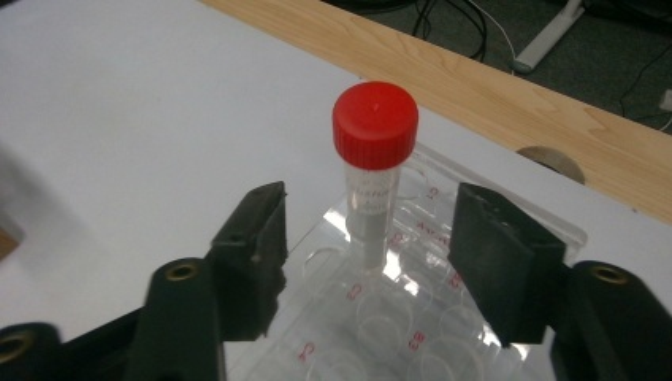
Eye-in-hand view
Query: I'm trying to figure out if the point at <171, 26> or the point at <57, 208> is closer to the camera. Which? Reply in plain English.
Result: The point at <57, 208> is the nearer one.
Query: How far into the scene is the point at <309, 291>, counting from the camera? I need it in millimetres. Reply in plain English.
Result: Estimated at 187 mm.
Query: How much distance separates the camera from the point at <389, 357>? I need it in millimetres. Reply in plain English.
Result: The point at <389, 357> sits about 163 mm away.
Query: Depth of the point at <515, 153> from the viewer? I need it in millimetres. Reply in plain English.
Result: I'd estimate 228 mm.
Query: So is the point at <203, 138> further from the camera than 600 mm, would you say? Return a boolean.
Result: false
